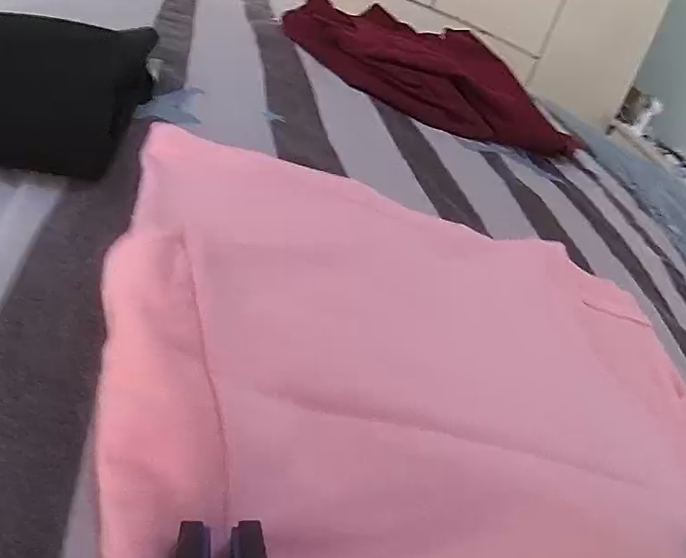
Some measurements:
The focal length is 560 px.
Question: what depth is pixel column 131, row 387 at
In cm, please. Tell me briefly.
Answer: Maybe 12.4 cm.

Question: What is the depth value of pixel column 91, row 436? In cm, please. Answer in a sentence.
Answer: That's 13.0 cm.

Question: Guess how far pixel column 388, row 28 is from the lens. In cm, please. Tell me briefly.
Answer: 63.3 cm.

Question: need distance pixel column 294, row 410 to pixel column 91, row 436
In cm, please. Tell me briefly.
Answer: 5.5 cm or so.

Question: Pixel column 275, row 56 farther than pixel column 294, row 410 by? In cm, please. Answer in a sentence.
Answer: It's 34.5 cm farther away.

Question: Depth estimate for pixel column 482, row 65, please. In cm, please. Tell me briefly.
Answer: Somewhere near 60.8 cm.

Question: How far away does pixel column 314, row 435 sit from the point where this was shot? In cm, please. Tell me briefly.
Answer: About 13.9 cm from the camera.

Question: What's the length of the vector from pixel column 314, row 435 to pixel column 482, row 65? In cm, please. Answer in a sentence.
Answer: My estimate is 58.3 cm.

